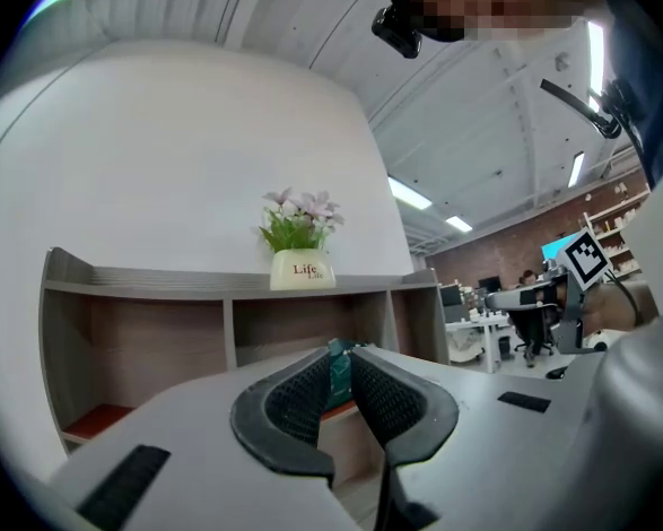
What depth does the camera see point (339, 175) at?
Answer:
It's 588 mm away.
Measure how far point (357, 271) and point (444, 276) are from each other.
Answer:
Estimated: 4877 mm.
Between point (339, 175) and point (259, 170), what's the distance?
Answer:
Best guess: 293 mm.
Please estimate how far point (236, 313) lies from point (371, 163).
Answer:
About 837 mm, straight-line.
